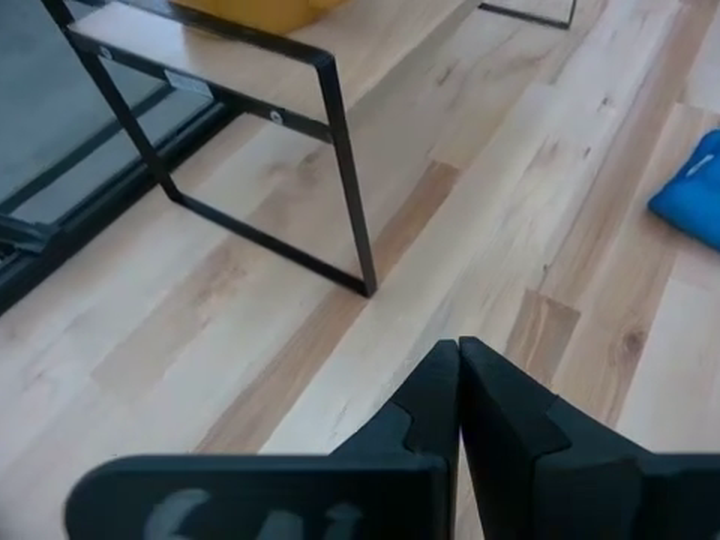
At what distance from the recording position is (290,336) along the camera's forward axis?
0.338 meters

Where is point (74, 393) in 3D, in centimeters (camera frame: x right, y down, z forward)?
(-18.5, 8.1, 33.5)

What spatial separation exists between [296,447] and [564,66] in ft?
1.452

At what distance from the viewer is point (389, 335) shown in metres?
0.329

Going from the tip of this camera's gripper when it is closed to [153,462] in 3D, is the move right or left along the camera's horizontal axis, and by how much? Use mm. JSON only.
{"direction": "left", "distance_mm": 37}

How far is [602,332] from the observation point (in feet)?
1.014

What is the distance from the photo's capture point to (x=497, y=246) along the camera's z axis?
0.360 meters

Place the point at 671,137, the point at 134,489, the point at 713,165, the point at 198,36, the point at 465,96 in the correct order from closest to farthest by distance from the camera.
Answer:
the point at 134,489 → the point at 198,36 → the point at 713,165 → the point at 671,137 → the point at 465,96

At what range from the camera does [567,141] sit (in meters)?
0.416

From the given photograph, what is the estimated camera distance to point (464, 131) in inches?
17.29

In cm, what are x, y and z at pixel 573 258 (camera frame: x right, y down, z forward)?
(15.9, -0.8, 34.5)

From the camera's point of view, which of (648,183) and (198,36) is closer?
(198,36)

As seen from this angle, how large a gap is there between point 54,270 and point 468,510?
35.0 cm

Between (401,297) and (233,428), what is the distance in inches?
5.42

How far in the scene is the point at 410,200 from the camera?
397mm

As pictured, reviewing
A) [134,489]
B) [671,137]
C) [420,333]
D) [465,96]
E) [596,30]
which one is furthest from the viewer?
[596,30]

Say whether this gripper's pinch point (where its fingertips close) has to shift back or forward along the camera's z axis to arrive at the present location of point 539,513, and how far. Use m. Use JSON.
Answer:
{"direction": "back", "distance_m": 0.053}

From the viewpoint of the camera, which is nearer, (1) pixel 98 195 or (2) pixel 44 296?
(2) pixel 44 296

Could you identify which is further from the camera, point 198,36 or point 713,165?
point 713,165

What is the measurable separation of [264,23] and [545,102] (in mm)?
294

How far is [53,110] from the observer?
6.683ft

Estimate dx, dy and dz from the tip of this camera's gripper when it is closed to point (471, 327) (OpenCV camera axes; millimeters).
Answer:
(55, 19, 216)

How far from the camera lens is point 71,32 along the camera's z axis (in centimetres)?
30.8

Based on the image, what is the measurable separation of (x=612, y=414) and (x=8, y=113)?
2.448 metres

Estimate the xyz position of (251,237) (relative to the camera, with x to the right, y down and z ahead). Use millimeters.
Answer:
(-84, -25, 394)

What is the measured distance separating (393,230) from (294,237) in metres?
0.078

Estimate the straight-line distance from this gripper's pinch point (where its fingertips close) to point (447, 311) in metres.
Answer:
0.230
